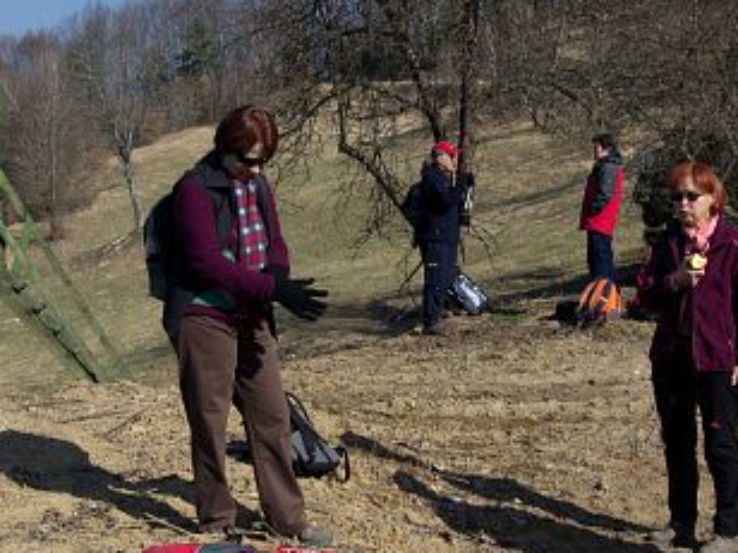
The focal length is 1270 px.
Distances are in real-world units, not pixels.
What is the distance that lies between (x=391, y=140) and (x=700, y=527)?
28.6 ft

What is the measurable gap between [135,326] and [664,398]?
24.0 meters

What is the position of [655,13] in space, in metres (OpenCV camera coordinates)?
(3.00, -2.78, 13.57)

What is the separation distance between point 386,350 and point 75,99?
43.5m

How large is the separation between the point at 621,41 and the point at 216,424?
9107 mm

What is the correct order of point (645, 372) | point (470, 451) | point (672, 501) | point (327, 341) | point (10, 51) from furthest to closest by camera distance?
point (10, 51) → point (327, 341) → point (645, 372) → point (470, 451) → point (672, 501)

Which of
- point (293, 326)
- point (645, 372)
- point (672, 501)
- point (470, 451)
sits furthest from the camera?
point (293, 326)

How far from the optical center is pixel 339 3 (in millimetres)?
13555

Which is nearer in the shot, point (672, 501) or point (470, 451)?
point (672, 501)

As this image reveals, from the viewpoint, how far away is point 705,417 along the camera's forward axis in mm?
6038

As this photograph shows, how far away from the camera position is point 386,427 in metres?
8.59

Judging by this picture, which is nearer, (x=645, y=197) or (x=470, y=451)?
(x=470, y=451)

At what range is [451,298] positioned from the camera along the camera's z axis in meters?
15.0

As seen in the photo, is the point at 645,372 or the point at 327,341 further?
the point at 327,341

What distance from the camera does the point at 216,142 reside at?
551cm

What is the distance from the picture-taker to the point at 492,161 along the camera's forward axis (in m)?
36.8

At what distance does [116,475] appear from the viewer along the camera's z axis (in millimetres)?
7185

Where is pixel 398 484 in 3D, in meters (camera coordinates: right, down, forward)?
(0.16, 1.20, 7.36)

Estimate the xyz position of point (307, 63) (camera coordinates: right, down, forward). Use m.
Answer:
(-0.68, -2.33, 13.81)

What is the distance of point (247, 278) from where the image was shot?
541 cm

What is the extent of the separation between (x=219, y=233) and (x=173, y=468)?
2.30 metres

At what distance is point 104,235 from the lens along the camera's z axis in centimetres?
4694

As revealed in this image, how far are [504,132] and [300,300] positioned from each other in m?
10.5
